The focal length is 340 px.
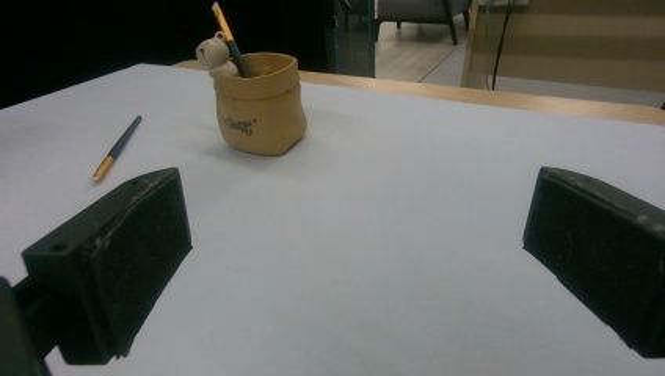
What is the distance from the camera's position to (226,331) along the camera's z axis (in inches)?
7.06

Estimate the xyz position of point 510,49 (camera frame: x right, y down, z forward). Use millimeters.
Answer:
(719, -559, 1365)

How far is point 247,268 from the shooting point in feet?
0.701

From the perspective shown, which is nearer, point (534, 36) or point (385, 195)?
point (385, 195)

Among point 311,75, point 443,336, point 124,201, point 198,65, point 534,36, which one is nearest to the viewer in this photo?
point 124,201

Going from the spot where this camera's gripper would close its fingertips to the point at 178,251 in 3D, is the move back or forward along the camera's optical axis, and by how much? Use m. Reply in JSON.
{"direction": "back", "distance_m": 0.027}

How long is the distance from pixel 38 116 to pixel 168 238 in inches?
21.15

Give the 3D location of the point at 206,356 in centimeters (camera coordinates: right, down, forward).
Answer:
(-6.3, 8.4, 16.9)

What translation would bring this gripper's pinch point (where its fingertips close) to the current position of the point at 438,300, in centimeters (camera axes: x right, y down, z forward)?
(4.8, 5.4, 7.0)

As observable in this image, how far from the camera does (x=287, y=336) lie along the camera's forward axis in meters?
0.174

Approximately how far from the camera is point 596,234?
61 millimetres

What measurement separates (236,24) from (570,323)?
4.950ft

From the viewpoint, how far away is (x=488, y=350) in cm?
15.8

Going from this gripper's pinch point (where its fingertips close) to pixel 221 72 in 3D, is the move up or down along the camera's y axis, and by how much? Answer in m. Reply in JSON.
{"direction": "up", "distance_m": 0.105}

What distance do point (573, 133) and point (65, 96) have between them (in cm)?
67.6

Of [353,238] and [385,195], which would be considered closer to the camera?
[353,238]

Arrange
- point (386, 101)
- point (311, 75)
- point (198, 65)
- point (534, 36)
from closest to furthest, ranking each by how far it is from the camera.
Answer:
point (386, 101) < point (311, 75) < point (198, 65) < point (534, 36)

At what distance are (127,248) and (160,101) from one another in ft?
1.564

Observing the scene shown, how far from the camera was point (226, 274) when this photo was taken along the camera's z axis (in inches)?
8.28

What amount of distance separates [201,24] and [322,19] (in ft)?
1.680

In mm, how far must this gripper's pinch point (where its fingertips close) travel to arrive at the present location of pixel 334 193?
157

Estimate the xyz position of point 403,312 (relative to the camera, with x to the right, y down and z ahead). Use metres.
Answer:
(0.038, 0.066, 0.178)

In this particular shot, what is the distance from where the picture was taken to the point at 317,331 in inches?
6.86

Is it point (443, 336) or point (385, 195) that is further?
point (385, 195)

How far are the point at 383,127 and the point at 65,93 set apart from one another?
1.708ft

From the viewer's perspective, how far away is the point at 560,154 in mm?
284

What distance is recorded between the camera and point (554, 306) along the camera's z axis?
172mm
